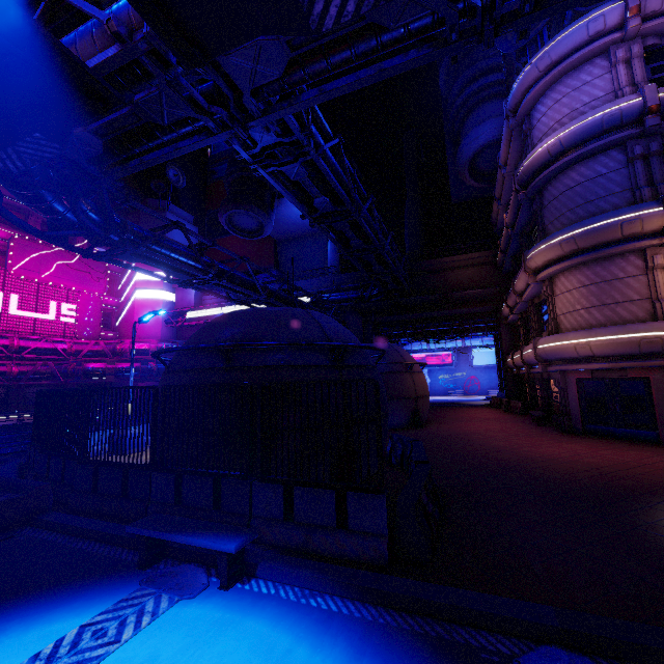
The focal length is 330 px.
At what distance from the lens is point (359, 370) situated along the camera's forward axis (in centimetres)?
952

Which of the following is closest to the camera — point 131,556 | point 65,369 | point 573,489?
point 131,556

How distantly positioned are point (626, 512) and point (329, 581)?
6309 millimetres

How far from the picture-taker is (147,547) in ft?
19.5

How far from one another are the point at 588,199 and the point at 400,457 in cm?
1422

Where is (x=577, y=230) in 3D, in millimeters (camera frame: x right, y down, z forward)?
(10630, -4382, 14383)

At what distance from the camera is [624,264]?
13789 mm

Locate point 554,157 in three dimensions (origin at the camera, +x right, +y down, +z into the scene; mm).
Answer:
(10474, -8228, 15625)

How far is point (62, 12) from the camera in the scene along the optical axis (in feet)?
22.0

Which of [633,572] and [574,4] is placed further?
[574,4]

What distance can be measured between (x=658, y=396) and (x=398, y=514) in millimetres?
13878

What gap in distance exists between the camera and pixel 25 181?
29.6 feet

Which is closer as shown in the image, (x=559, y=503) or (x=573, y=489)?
(x=559, y=503)

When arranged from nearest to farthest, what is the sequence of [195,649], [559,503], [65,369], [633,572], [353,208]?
[195,649] < [633,572] < [559,503] < [353,208] < [65,369]

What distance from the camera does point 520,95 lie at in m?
17.7

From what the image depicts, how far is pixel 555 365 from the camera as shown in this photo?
15828mm

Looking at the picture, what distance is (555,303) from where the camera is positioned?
654 inches

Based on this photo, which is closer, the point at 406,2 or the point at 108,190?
the point at 406,2

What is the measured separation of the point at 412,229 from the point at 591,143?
22.5 m

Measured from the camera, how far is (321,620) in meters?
4.07

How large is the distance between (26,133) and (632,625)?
9291 millimetres

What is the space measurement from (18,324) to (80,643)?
41897 millimetres

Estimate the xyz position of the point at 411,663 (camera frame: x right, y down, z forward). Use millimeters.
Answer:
(819, 3418, 3424)
